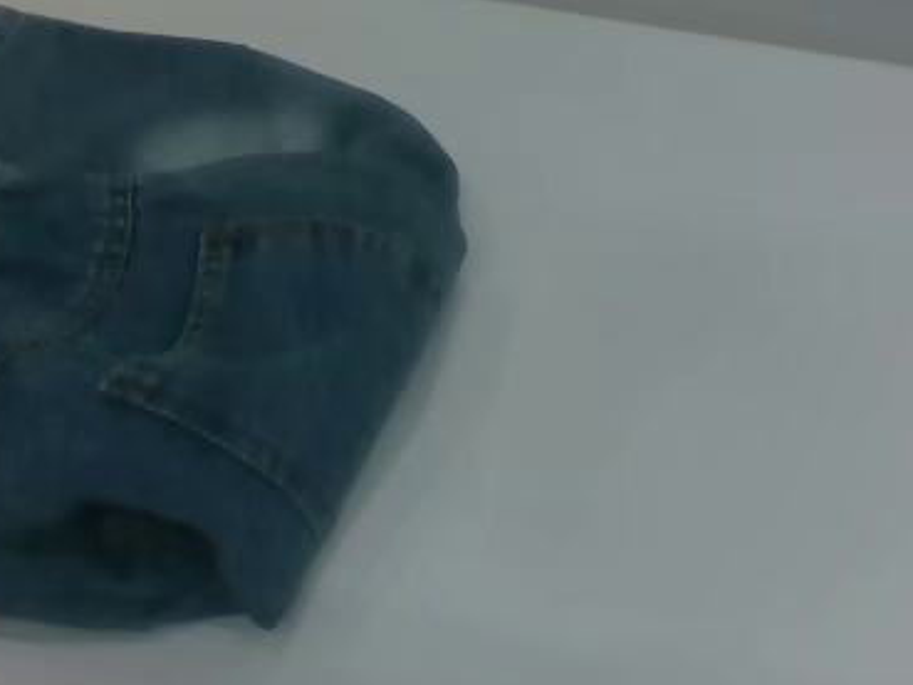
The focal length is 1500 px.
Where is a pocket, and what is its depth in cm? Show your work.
Pixel: (310, 312)
Edge pixels: (197, 282), (390, 407)
Apparent span = √((390 − 197)² + (407 − 282)²) = 230 px
Physical span ≈ 8.9 cm
Depth = focal length × physical span ÷ apparent span = 1500 × 8.9 ÷ 230 = 58.0 cm
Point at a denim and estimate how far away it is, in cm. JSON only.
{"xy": [58, 349], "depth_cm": 54.2}
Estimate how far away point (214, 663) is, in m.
0.490
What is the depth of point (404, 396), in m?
0.571
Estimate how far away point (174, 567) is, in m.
0.500
